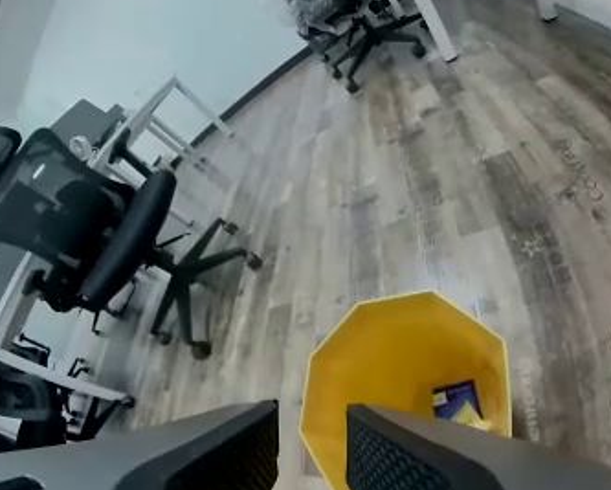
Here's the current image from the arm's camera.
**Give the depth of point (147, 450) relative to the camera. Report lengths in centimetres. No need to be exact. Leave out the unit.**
6

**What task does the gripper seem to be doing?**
Probably picking from or placing into a container

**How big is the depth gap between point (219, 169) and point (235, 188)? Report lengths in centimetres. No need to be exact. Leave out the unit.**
48

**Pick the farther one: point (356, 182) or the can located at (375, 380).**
point (356, 182)

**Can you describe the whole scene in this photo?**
A tilted view shows an office-like room with wood-look flooring, pale walls, white-legged tables and black wheeled chairs. In the foreground, two dark gripper fingers reach over a yellow, many-sided container. A few small items lie inside it.

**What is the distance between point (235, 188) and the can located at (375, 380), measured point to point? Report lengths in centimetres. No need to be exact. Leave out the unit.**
151

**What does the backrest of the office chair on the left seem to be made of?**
Black mesh

